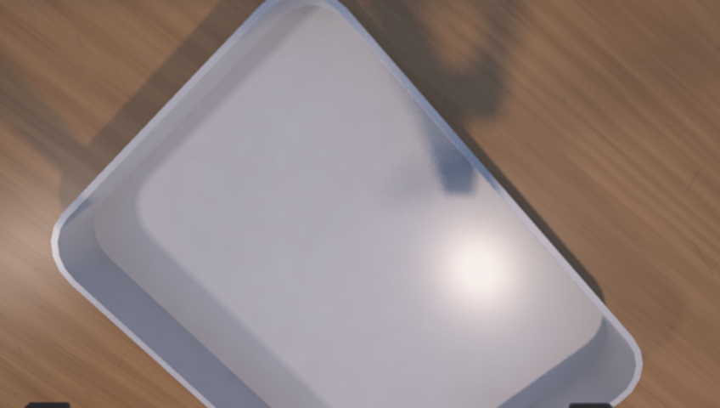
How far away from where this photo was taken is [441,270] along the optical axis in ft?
0.613

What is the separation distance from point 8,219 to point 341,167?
0.132m

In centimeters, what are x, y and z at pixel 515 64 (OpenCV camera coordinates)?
(5.3, -4.8, 17.0)

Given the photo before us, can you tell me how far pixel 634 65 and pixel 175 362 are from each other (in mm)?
192

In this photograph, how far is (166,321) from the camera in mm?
192

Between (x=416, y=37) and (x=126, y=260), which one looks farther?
(x=126, y=260)

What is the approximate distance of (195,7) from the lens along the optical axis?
169mm

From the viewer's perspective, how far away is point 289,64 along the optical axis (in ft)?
0.558

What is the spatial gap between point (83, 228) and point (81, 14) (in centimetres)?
7.5

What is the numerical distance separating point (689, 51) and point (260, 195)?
15.5 cm

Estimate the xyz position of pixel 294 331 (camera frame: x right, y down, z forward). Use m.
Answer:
(-0.026, 0.050, 0.196)

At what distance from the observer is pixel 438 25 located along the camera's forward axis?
0.550 ft

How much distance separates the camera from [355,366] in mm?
199

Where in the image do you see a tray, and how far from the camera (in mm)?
[331, 242], 186 mm

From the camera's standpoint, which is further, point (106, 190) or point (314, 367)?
point (314, 367)

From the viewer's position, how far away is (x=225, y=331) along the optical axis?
198mm

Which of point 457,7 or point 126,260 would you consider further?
point 126,260

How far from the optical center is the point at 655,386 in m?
0.199
